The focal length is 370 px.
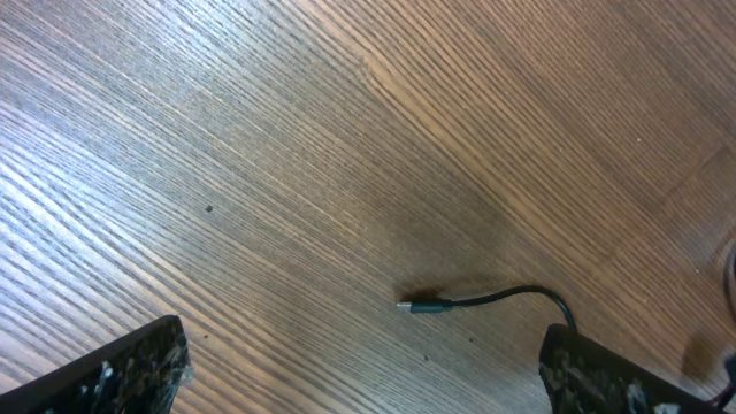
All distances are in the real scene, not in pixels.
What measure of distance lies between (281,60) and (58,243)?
0.428 feet

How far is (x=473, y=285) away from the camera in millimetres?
194

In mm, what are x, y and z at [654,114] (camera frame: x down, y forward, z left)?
(-46, 182, -141)

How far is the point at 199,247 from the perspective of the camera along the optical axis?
0.573 feet

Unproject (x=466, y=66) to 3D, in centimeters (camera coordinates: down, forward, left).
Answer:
(-6.4, 16.7, -4.4)

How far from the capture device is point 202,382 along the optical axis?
0.192 metres

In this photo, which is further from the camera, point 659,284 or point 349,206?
point 659,284

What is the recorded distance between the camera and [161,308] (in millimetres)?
180

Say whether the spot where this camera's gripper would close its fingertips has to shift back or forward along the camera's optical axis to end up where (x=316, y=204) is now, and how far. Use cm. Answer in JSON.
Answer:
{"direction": "forward", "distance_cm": 8.0}

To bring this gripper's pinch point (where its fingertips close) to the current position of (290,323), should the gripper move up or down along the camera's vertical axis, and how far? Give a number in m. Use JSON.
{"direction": "down", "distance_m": 0.025}

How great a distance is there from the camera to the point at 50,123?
155 millimetres

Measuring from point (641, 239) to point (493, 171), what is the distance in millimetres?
94

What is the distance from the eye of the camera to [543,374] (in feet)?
0.314

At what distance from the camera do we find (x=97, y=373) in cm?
6.5

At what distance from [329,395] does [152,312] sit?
3.95 inches

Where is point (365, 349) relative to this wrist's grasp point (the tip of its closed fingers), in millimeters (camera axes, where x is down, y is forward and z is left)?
(41, 101, 1)

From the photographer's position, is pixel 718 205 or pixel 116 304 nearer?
pixel 116 304

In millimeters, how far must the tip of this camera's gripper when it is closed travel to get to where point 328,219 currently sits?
89

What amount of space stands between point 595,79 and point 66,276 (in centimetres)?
26.4

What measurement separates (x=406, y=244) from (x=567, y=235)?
8.5 cm

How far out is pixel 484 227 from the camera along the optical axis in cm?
18.7

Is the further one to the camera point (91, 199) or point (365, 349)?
point (365, 349)

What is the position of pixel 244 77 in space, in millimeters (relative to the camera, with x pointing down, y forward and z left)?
(-56, 159, 53)

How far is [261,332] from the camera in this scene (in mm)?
188

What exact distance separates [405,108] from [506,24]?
0.190 ft
